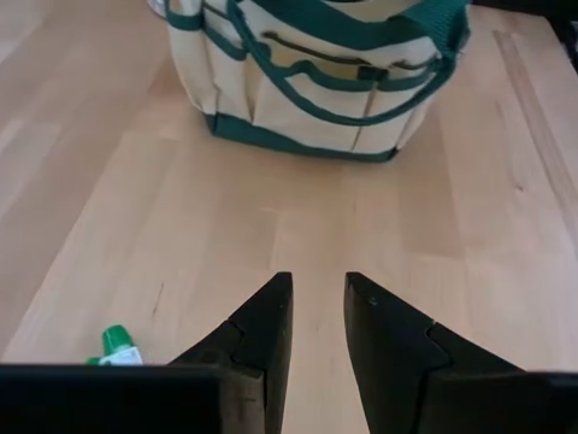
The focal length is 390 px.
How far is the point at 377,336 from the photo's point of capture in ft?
0.25

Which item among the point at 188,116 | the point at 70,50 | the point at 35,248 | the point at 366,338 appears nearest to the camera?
the point at 366,338

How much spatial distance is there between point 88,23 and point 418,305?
1.413 feet

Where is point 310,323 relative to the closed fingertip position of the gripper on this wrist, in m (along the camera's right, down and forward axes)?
(0.006, 0.048, 0.139)

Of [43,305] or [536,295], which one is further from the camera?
[536,295]

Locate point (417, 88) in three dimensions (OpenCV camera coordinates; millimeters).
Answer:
(83, -83, 253)

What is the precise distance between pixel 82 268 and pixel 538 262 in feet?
1.09

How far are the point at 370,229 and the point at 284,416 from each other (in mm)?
146

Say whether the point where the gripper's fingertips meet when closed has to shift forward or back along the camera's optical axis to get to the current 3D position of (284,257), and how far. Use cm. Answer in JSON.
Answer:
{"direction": "forward", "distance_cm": 16.5}

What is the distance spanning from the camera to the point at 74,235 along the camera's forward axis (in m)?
0.26

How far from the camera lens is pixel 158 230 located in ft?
0.90

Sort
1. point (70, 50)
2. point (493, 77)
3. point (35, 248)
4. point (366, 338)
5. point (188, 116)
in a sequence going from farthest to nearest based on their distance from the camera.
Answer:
point (493, 77), point (70, 50), point (188, 116), point (35, 248), point (366, 338)

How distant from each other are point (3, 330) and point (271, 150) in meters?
0.23

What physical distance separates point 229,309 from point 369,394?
0.571ft

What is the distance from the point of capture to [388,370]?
0.238ft

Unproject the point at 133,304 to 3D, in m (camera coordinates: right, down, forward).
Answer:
(-0.098, 0.055, 0.241)

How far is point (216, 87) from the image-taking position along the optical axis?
0.29 m

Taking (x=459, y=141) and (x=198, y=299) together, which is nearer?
(x=198, y=299)

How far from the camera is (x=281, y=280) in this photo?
0.10m

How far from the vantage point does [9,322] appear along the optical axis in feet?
0.73

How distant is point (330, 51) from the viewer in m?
0.24

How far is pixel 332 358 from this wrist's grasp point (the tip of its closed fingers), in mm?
145

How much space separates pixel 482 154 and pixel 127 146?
31.7 cm

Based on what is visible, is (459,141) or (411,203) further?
(459,141)

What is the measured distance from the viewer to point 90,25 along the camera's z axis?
410 mm

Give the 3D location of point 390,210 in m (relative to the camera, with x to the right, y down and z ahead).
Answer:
(0.081, -0.005, 0.312)

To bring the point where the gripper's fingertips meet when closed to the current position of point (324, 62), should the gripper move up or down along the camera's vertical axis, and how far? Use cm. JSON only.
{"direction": "up", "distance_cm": 11.7}
